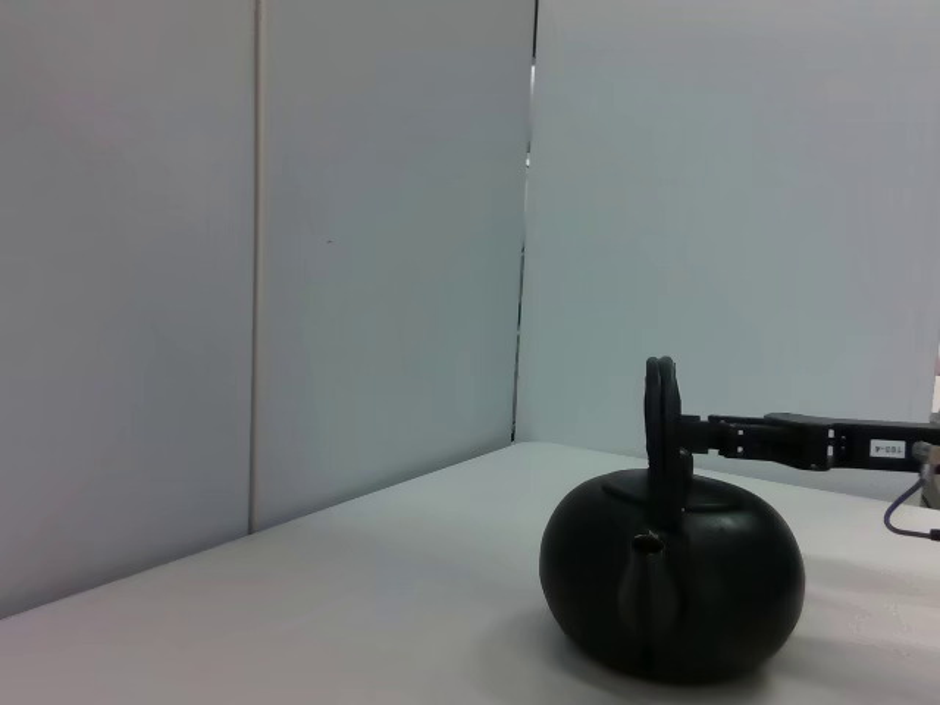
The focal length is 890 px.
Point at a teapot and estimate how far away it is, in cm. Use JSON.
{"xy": [670, 569], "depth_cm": 40.1}
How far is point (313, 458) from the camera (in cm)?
70.4
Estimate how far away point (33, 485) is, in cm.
50.2
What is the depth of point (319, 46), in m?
0.66
